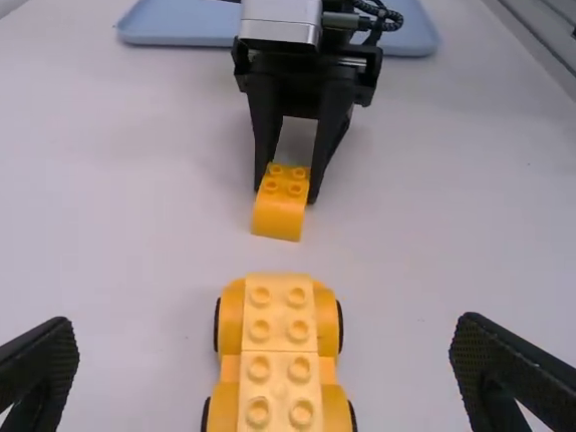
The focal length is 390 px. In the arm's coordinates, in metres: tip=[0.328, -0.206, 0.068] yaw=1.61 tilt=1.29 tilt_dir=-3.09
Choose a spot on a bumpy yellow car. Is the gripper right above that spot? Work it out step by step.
Bumpy yellow car: at (278, 321)
Where the gripper would land: (274, 428)
Gap right in the picture ~ 0.003 m
Gap up in the picture ~ 0.043 m
Picture right, in the arm's axes = (cos(yaw), sin(yaw)) = (cos(1.61), sin(1.61)) = (-0.039, 0.999)
Picture up, in the arm's axes = (-sin(yaw), cos(yaw)) = (-0.999, -0.039)
Move = gap right * picture right + gap up * picture up = 0.003 * (-0.039, 0.999) + 0.043 * (-0.999, -0.039) = (-0.043, 0.001) m
New position = tip + move = (0.328, -0.206) + (-0.043, 0.001) = (0.285, -0.205) m
Distance to move = sqrt((-0.043)**2 + 0.001**2) = 0.043 m
Lined up (within 0.02 m)? 0.043 >= 0.02, so no
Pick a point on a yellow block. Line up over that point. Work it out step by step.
Yellow block: at (282, 195)
Where the gripper would land: (274, 428)
Gap right in the picture ~ 0.007 m
Gap up in the picture ~ 0.138 m
Picture right, in the arm's axes = (cos(yaw), sin(yaw)) = (cos(1.61), sin(1.61)) = (-0.039, 0.999)
Picture up, in the arm's axes = (-sin(yaw), cos(yaw)) = (-0.999, -0.039)
Move = gap right * picture right + gap up * picture up = 0.007 * (-0.039, 0.999) + 0.138 * (-0.999, -0.039) = (-0.138, 0.002) m
New position = tip + move = (0.328, -0.206) + (-0.138, 0.002) = (0.190, -0.204) m
Distance to move = sqrt((-0.138)**2 + 0.002**2) = 0.138 m
Lined up already (within 0.02 m)? 0.138 >= 0.02, so no
